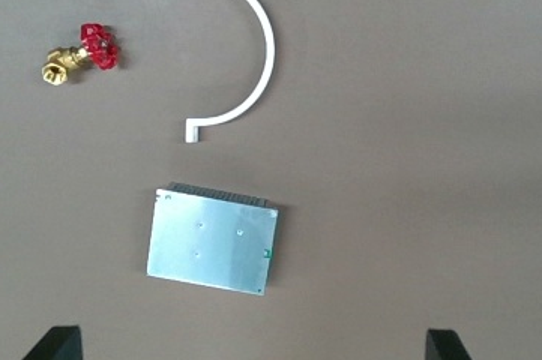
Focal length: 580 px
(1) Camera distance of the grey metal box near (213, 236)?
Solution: Roughly 61.9 cm from the viewpoint.
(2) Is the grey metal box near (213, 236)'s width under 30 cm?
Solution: yes
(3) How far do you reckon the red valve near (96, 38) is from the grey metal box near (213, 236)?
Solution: Best guess: 23.7 cm.
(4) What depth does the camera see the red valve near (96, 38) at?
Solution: 58.7 cm, roughly.
